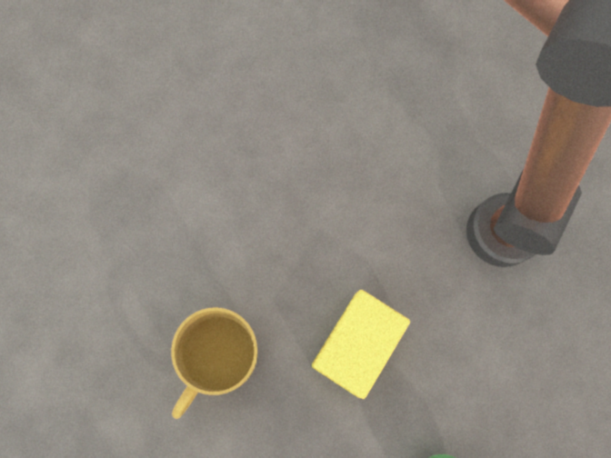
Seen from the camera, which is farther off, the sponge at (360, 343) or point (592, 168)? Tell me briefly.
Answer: Point (592, 168).
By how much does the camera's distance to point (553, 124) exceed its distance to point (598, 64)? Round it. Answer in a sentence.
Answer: It's 10 centimeters farther away.
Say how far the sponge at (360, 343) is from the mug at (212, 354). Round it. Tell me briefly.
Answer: Looks like 17 centimeters.
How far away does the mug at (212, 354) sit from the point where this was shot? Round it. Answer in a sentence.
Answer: It's 72 centimeters away.
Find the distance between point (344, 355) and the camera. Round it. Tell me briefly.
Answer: 70 centimeters from the camera.
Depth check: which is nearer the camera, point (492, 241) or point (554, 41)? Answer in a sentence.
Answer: Point (554, 41) is nearer the lens.
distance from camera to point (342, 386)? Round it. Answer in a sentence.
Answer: The camera is 71 centimeters from point (342, 386).
